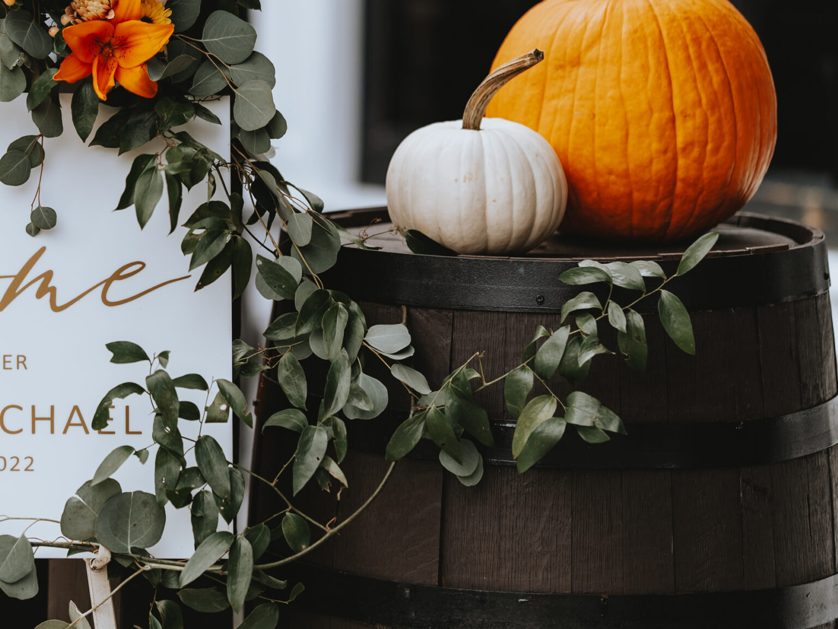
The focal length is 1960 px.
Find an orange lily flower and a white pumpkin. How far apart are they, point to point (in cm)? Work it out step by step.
Orange lily flower: at (115, 49), depth ≈ 193.7 cm
White pumpkin: at (478, 179), depth ≈ 208.6 cm
Offset in the image plane ≈ 40.2 cm
Depth offset = 208.6 − 193.7 = 14.9 cm
Straight-line distance = √(offset in the image plane² + depth offset²) = √(40.2² + 14.9²) = 42.9 cm
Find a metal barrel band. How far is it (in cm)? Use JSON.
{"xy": [576, 608], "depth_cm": 198.6}
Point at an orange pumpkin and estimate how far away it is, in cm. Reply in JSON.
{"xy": [645, 96], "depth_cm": 218.1}
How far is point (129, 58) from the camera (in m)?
1.931
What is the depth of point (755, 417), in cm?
202.6
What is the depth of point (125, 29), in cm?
192.9
